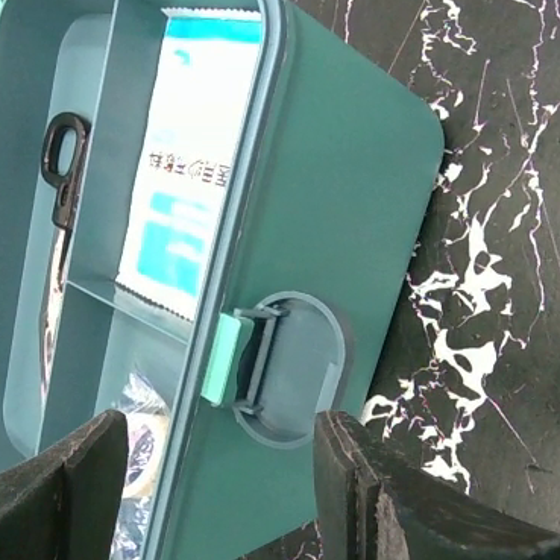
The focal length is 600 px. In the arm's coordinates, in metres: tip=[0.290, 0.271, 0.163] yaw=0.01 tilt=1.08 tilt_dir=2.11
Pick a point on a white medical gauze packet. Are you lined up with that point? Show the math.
White medical gauze packet: pixel (211, 47)
Going straight down, the gripper lands at: (454, 388)
Gap right in the image ≈ -0.038 m
Gap up in the image ≈ 0.118 m
Image right, in the arm's axes = (cos(yaw), sin(yaw)) = (cos(0.01), sin(0.01)) = (1.000, 0.010)
Image up, in the arm's axes = (-sin(yaw), cos(yaw)) = (-0.010, 1.000)
Move = gap right × image right + gap up × image up = -0.038 × (1.000, 0.010) + 0.118 × (-0.010, 1.000) = (-0.039, 0.118) m
New position = tip + move = (0.290, 0.271) + (-0.039, 0.118) = (0.251, 0.389) m
Length of the move = √((-0.039)² + 0.118²) = 0.124 m
Lined up (within 0.02 m)? 0.124 ≥ 0.02, so no
